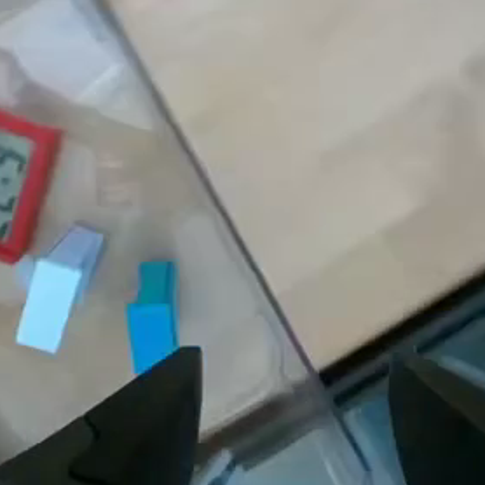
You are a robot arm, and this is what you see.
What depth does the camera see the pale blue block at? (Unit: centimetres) Roughly 20.7 centimeters.
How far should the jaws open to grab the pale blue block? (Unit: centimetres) Roughly 1.8 centimeters.
